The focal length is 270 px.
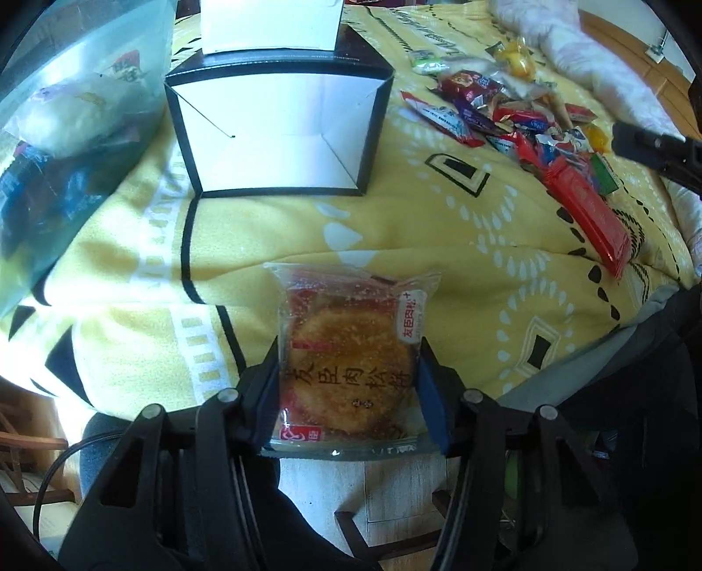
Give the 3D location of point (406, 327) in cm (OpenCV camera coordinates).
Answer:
(2.3, 1.8, 9.9)

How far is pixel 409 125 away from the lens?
0.611 ft

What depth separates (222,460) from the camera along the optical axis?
4.9 cm

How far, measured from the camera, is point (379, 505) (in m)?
0.449

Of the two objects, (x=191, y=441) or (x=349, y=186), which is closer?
(x=191, y=441)

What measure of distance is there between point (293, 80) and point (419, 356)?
0.390ft

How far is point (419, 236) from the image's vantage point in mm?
128

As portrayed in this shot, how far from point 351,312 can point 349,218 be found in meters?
0.051

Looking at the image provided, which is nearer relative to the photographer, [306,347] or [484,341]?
[306,347]

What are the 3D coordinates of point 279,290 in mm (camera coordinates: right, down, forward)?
(-26, 4, 101)

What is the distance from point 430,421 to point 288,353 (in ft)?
0.186

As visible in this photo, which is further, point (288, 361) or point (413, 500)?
point (413, 500)

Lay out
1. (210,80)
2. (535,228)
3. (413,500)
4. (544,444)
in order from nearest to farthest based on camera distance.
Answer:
(544,444) → (210,80) → (535,228) → (413,500)

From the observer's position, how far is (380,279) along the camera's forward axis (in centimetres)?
10.2

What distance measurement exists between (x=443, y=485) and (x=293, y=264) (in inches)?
26.28

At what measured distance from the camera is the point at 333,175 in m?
0.128

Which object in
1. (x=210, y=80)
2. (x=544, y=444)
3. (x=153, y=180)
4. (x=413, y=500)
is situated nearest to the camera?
(x=544, y=444)

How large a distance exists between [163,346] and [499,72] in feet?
1.428

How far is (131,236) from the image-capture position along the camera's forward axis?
0.303ft

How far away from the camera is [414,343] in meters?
0.099

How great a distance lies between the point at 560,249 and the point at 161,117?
0.288 metres

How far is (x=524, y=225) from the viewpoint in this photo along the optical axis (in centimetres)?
13.9

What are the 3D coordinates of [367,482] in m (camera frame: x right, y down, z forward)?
(0.047, 0.448, 0.473)
